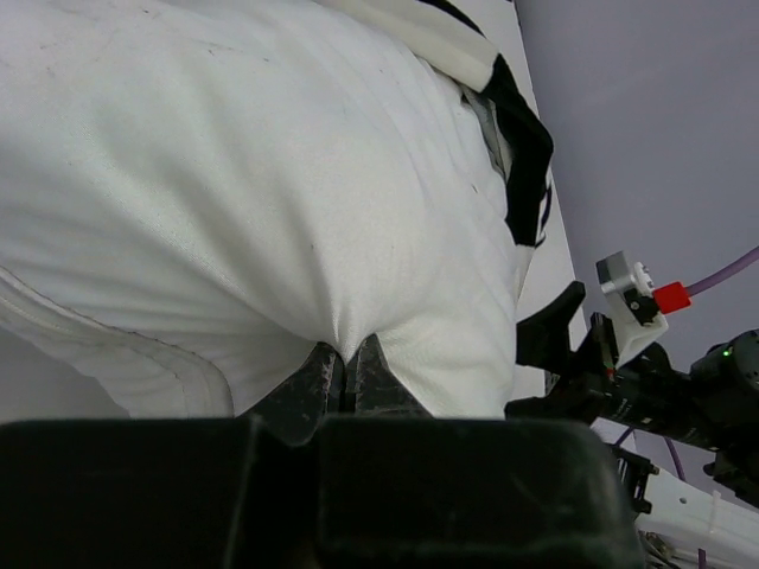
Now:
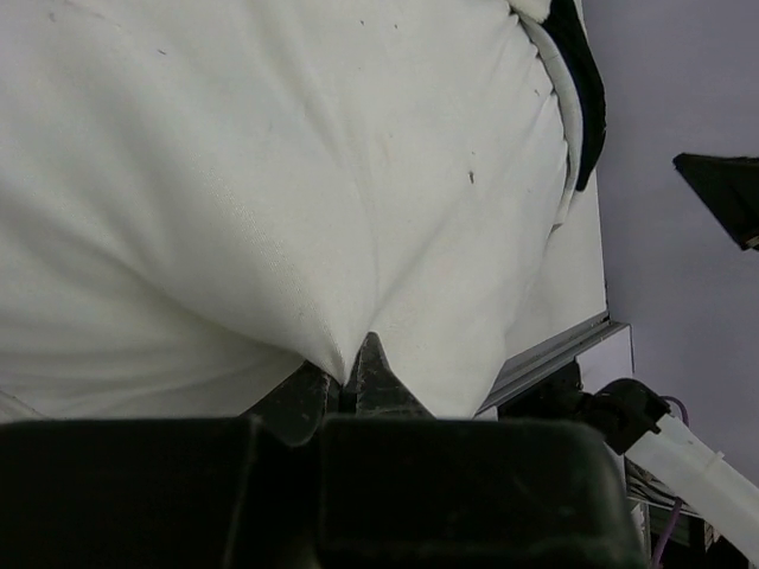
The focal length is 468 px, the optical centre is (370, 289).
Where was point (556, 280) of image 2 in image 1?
hidden
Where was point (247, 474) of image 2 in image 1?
on the gripper
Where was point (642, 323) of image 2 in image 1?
hidden
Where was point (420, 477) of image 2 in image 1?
on the gripper
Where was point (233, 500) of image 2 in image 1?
on the gripper
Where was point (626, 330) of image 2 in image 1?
hidden
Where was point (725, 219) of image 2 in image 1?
moved
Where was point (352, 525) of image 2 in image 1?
on the gripper
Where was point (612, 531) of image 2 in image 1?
on the gripper
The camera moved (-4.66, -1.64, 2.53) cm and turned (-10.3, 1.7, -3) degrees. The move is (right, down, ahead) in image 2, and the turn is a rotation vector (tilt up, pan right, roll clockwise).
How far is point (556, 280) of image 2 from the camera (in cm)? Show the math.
Same point in image 1: hidden, so can't triangulate
Estimated depth ≈ 68.9 cm
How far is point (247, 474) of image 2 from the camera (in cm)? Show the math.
Same point in image 1: it moves with the camera, so can't triangulate
Estimated depth ≈ 4.2 cm
